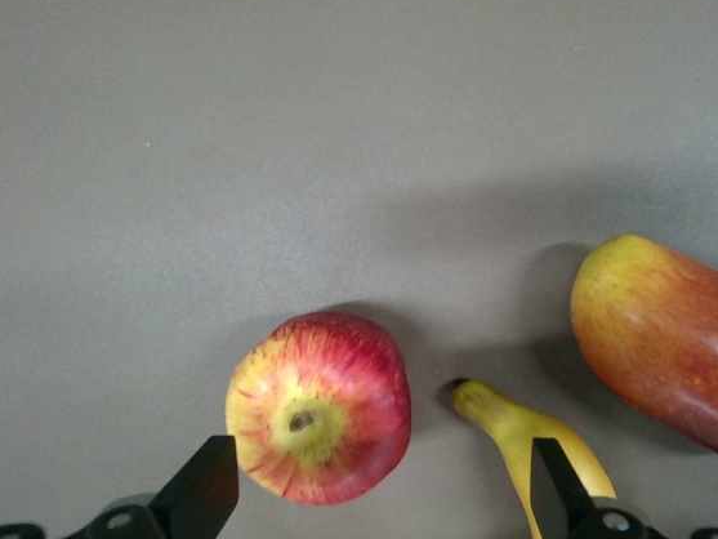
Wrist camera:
Prompt: Is the apple located at 317,402 left or right of the robot hand?
1. right
2. left
Response: 2.

Prompt: Is the banana located at 512,424 left or right of the robot hand?
1. right
2. left
Response: 1.

Prompt: Report the apple located at 317,402's offset above or below the gripper's aim line in the gripper frame.
Response: Up: 18 mm

Prompt: What is the remaining forward travel for the fingers to reach the banana located at 512,424?
1. 75 mm
2. 48 mm
3. 119 mm
Response: 2.

Prompt: Compute the distance along the gripper's forward axis from the finger tips to the apple located at 317,402.
1. 20 mm
2. 10 mm
Response: 2.

